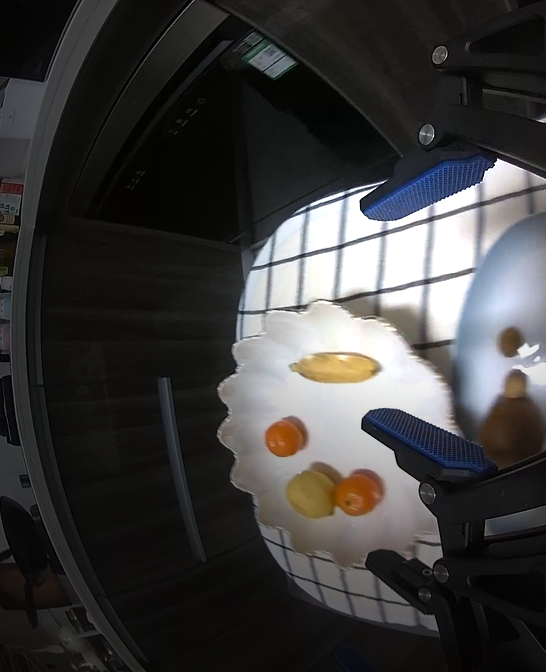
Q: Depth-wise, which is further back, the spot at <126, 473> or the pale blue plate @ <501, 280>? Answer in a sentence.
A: The spot at <126, 473> is further away.
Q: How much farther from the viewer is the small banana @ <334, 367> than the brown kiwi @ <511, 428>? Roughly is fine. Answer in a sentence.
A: The small banana @ <334, 367> is farther by 13 cm.
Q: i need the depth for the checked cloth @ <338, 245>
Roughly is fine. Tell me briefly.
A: Maybe 33 cm.
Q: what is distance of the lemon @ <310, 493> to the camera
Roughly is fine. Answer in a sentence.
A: It's about 30 cm away.
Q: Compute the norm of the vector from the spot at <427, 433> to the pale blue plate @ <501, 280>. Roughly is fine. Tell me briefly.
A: About 20 cm.
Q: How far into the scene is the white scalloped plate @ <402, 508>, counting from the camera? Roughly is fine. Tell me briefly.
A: Estimated at 26 cm.
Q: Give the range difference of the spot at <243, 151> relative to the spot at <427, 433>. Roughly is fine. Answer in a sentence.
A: I'd say 41 cm.
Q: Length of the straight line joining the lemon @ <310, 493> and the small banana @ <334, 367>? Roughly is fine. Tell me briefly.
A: roughly 14 cm
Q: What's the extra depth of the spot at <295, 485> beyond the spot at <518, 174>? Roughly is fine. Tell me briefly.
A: Looks like 13 cm.
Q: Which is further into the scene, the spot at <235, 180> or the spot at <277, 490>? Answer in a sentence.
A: The spot at <235, 180> is deeper.
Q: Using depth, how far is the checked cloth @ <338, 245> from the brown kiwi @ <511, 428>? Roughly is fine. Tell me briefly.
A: Around 26 cm, point to point.
